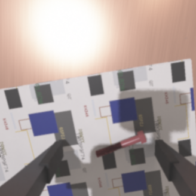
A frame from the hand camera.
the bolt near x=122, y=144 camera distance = 12.2cm
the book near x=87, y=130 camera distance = 12.8cm
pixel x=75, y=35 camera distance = 12.6cm
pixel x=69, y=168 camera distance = 13.6cm
